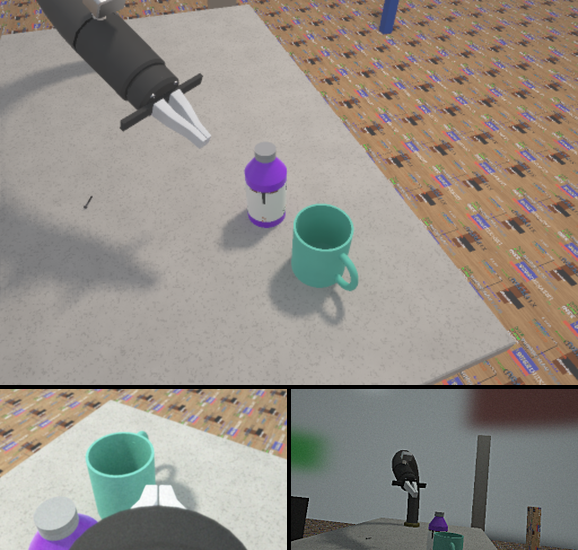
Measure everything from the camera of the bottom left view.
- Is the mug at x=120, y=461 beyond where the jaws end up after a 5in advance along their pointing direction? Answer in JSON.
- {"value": true}
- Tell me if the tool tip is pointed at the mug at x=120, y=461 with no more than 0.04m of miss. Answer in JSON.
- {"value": false}
